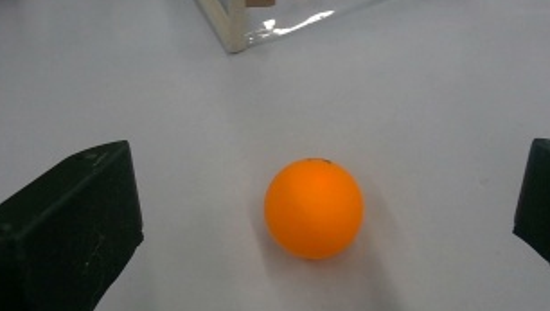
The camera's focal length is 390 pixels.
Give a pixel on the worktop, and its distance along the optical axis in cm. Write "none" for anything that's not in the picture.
<459, 81>, 21 centimetres
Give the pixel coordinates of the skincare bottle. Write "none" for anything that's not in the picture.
none
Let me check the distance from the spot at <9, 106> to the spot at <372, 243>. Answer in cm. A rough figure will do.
around 22 centimetres
